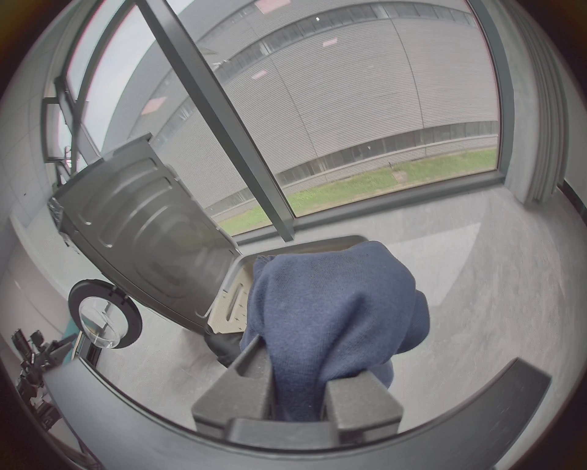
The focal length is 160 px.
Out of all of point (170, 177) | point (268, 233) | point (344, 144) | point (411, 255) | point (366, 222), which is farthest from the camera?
point (268, 233)

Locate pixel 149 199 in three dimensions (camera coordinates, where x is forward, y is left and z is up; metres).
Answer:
(0.378, 0.445, 0.109)

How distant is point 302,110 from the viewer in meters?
0.603

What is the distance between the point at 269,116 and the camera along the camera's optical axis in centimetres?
63.8

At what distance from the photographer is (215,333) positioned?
0.938ft

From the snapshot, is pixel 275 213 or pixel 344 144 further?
pixel 275 213

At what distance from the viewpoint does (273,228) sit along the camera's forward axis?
3.607 feet

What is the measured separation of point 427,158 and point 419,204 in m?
0.253

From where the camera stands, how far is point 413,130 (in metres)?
0.564

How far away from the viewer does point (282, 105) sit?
598mm

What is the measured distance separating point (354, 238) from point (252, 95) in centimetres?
76.1

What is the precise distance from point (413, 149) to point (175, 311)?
3.947ft

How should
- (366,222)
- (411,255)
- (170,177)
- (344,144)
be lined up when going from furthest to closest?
1. (366,222)
2. (344,144)
3. (411,255)
4. (170,177)

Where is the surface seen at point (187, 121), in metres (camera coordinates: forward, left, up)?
(0.651, 0.586, 0.623)

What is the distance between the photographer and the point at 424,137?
569mm

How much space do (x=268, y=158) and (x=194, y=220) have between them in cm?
50.2

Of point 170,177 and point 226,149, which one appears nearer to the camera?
point 170,177

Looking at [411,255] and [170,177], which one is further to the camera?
[411,255]

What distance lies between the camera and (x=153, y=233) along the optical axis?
1.239ft

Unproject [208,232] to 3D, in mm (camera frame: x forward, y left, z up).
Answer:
(567, 331, 6)

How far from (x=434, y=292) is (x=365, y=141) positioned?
70.6 centimetres

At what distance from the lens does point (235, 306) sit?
1.294ft

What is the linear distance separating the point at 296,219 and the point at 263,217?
0.779 ft
